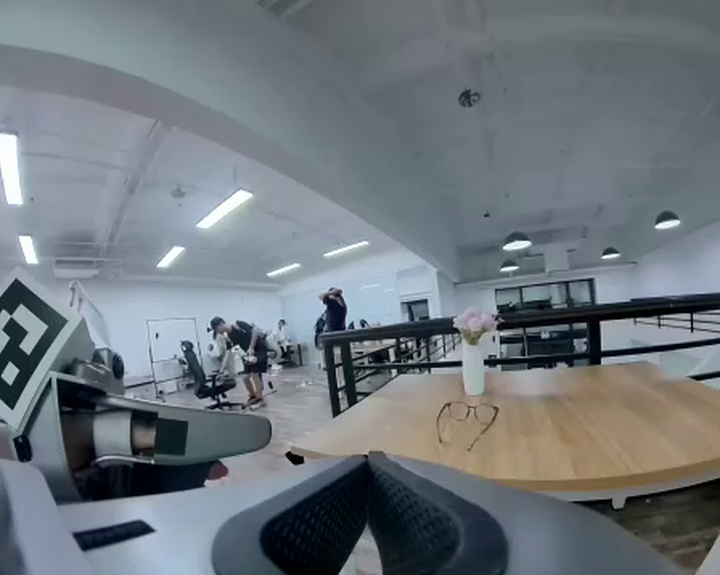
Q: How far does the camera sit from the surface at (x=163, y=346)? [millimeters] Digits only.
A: 4326
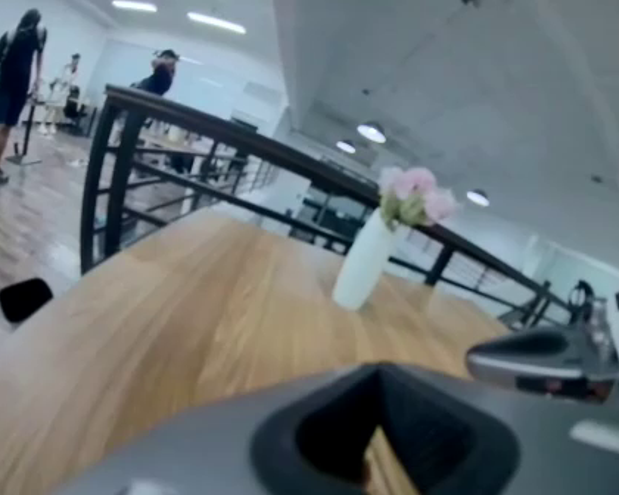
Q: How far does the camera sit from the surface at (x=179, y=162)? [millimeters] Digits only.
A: 2932
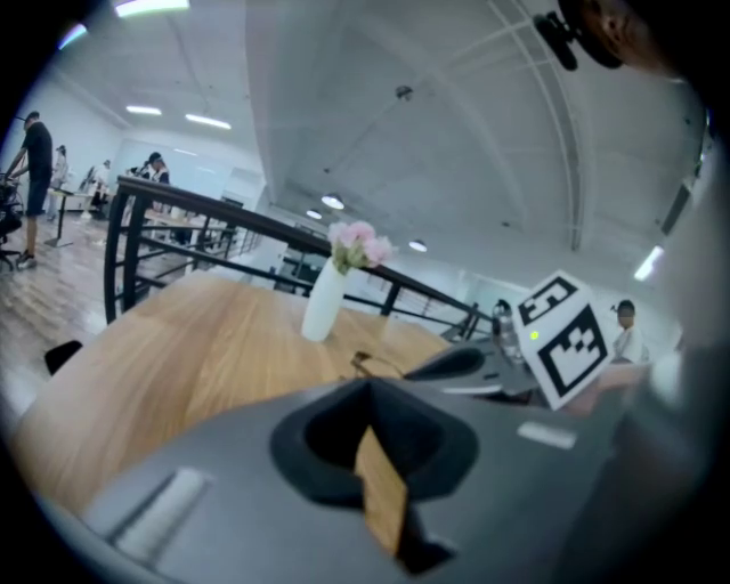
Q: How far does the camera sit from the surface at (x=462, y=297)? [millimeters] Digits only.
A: 5686
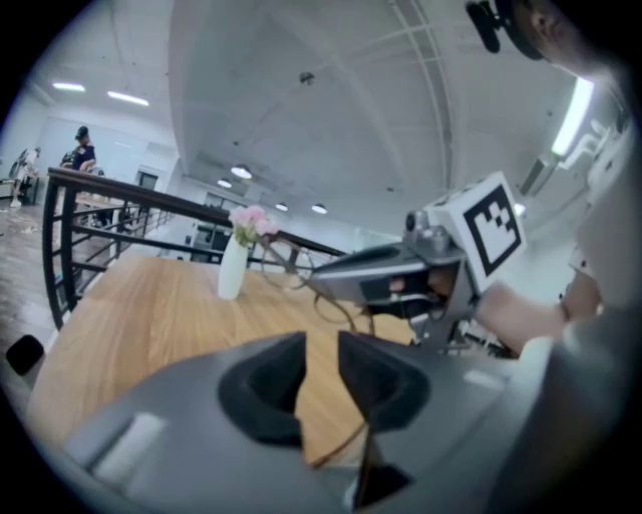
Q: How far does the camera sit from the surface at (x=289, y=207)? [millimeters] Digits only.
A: 6245
